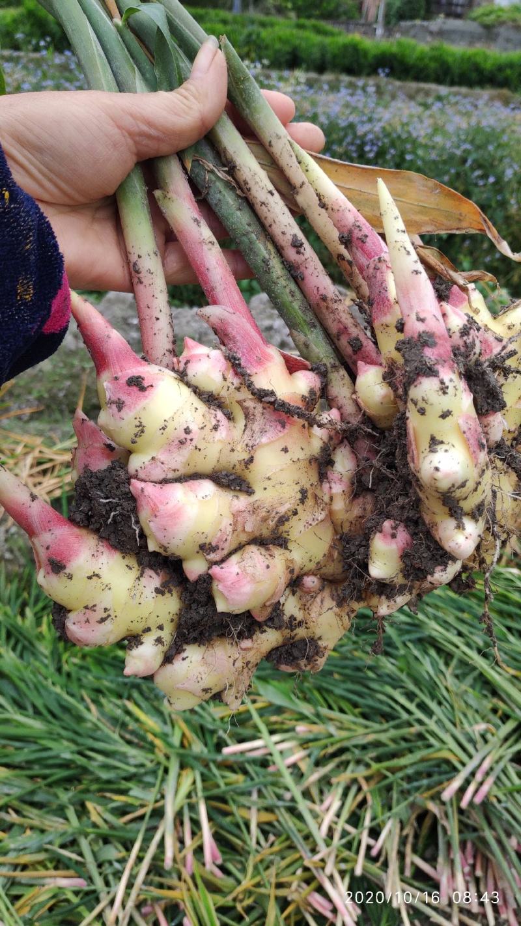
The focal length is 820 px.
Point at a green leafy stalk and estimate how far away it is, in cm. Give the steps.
Location: (259, 245)
Opposite edges: (122, 0), (355, 419)
Span in the image = sqrt((355 - 122)^2 + (419 - 0)^2) = 479 px
Physical span ≈ 20.0 cm
Depth = focal length * physical span / span in the image = 820 * 20.0 / 479 = 34.2 cm
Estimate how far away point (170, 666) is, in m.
0.316
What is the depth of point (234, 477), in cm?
31.1
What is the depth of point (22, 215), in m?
0.289
